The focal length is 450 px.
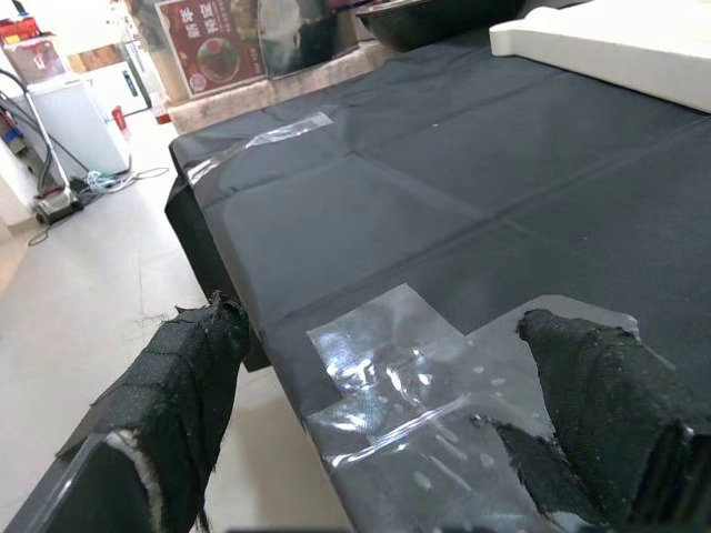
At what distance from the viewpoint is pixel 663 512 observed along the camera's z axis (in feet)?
0.205

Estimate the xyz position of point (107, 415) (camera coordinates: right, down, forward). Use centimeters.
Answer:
(-3.5, 2.1, 6.2)

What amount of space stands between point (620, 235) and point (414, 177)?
15.2 cm

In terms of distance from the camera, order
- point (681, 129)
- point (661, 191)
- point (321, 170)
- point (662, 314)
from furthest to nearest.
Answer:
point (321, 170) > point (681, 129) > point (661, 191) > point (662, 314)

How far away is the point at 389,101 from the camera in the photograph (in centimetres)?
53.6

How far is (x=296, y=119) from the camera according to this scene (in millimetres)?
566

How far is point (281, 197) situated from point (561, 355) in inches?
11.77

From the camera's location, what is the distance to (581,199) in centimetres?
25.2

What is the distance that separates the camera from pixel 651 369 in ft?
0.228

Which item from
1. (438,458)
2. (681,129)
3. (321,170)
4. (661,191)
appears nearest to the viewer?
(438,458)

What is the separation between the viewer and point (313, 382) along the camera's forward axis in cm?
18.3

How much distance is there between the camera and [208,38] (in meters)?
0.946

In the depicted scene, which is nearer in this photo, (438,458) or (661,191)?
(438,458)

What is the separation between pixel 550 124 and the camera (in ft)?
1.180

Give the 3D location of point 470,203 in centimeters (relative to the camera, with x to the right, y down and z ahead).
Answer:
(6.7, -3.8, 27.7)

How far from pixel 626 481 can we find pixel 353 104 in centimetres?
54.4

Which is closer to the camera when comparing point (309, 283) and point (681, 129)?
point (309, 283)

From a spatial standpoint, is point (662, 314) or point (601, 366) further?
point (662, 314)

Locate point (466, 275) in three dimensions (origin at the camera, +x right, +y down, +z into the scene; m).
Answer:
(0.050, 0.005, 0.217)

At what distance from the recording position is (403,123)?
0.445 metres

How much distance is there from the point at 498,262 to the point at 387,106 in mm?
350

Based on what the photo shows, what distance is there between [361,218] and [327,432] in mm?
163
